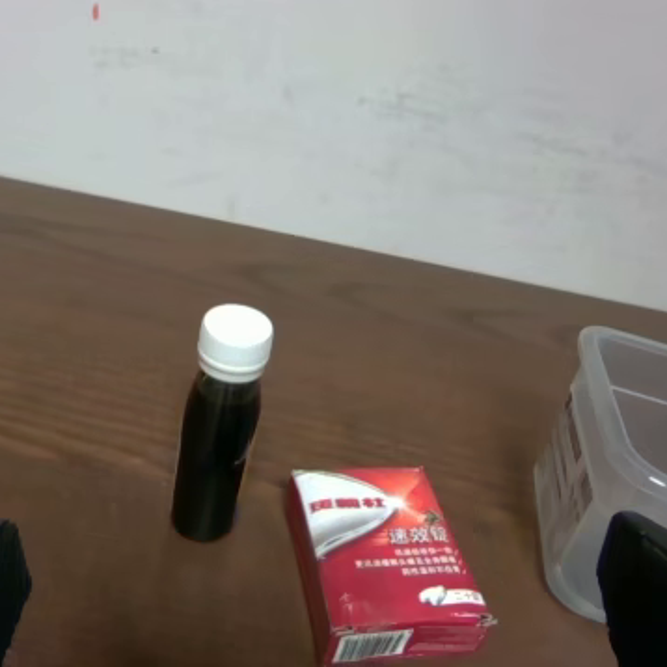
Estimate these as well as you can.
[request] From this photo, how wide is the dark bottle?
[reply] approx. 0.029 meters
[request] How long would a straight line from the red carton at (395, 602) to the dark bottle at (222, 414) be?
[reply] approx. 0.102 meters
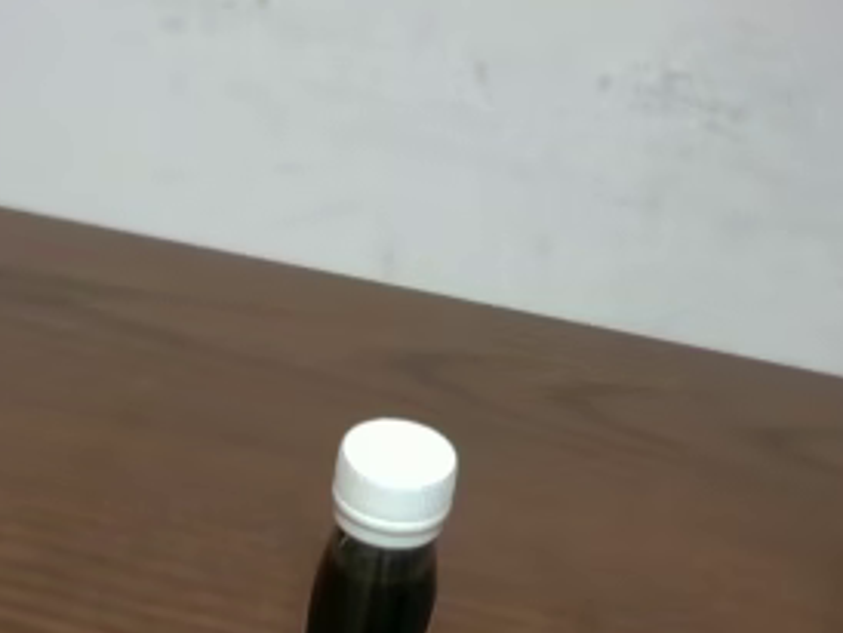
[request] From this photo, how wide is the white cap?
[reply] approx. 0.028 meters
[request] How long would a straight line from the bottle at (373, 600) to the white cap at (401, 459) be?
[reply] approx. 0.038 meters
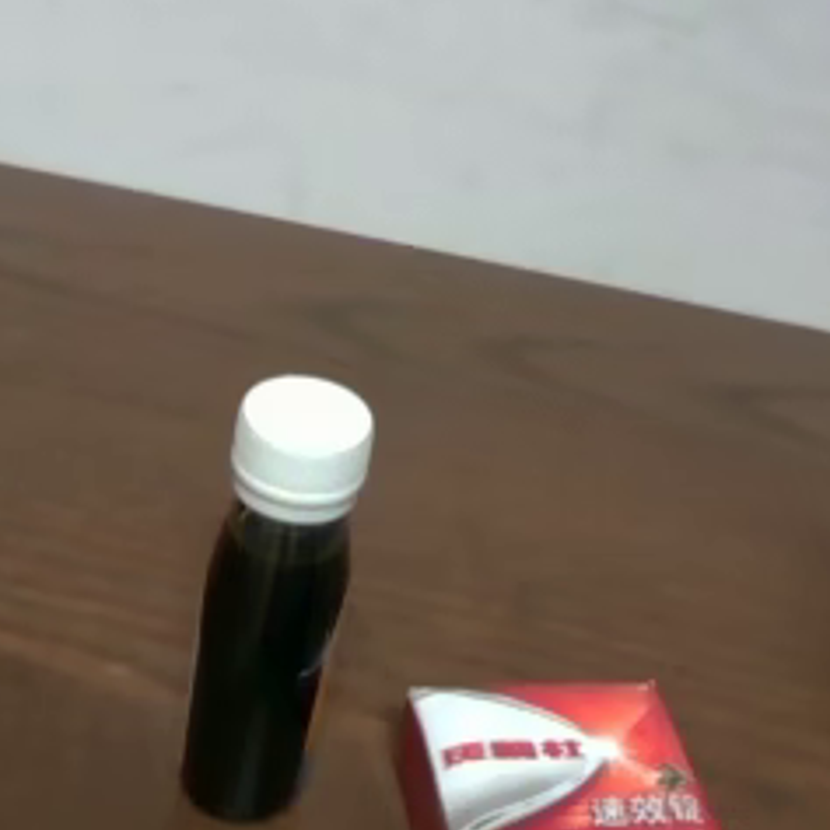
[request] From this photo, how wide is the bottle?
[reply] approx. 0.029 meters
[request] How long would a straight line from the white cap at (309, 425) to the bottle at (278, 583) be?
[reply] approx. 0.037 meters
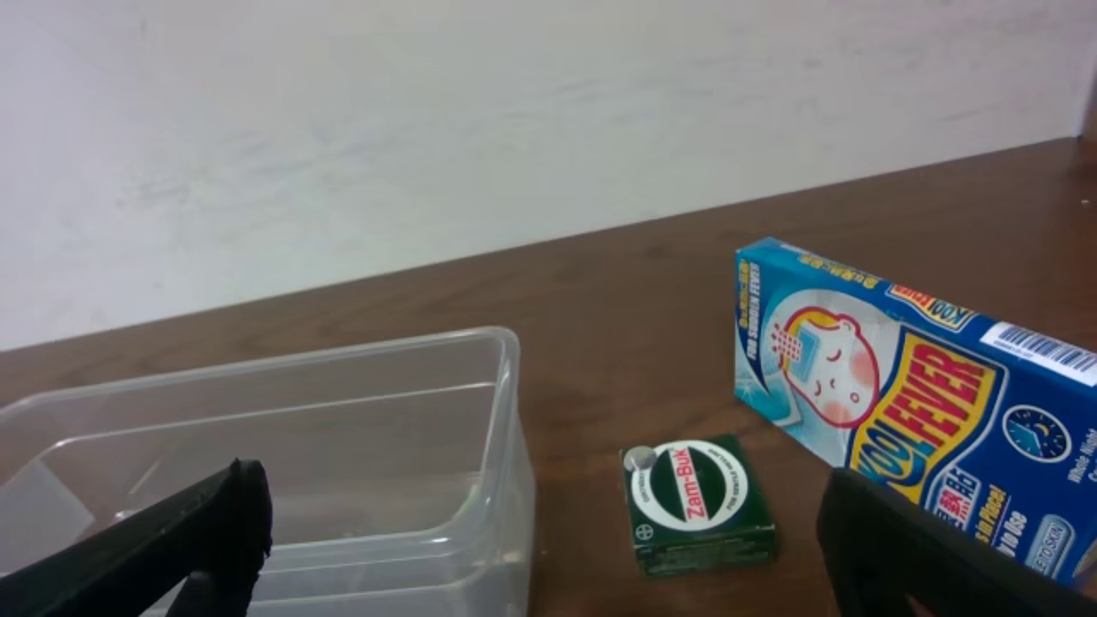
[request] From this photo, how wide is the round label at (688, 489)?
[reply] approx. 0.055 meters
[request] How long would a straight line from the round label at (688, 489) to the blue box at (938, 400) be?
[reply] approx. 0.113 meters
